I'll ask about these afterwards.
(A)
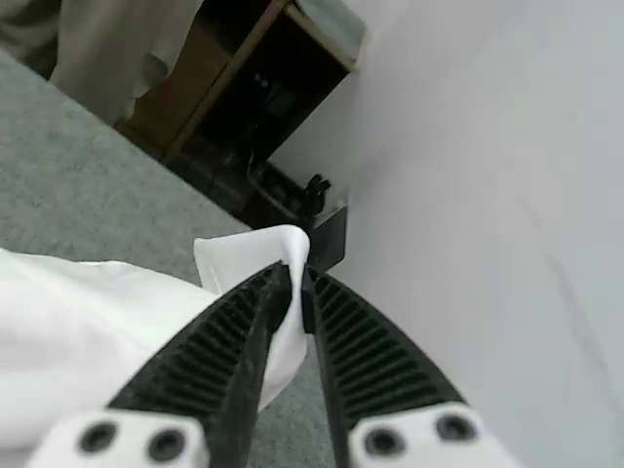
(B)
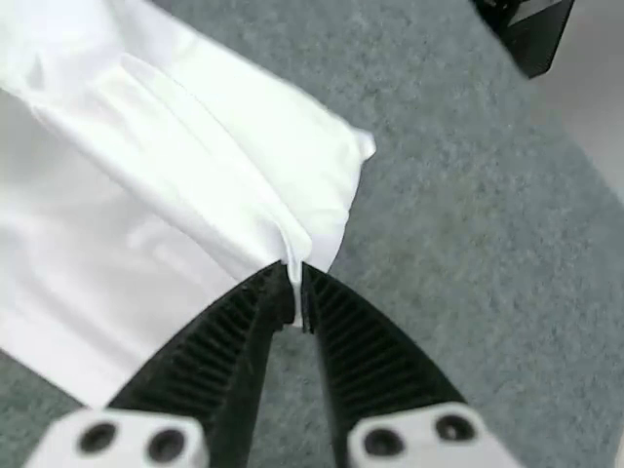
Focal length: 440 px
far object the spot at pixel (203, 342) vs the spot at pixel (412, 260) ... the spot at pixel (412, 260)
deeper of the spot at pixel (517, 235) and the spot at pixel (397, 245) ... the spot at pixel (517, 235)
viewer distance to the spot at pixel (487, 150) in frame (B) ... 0.394 metres
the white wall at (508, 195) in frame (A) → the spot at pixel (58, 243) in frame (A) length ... 0.778 metres
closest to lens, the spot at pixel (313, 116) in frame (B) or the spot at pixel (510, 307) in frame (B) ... the spot at pixel (313, 116) in frame (B)
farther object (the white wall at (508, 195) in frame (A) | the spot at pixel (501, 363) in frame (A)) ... the white wall at (508, 195) in frame (A)
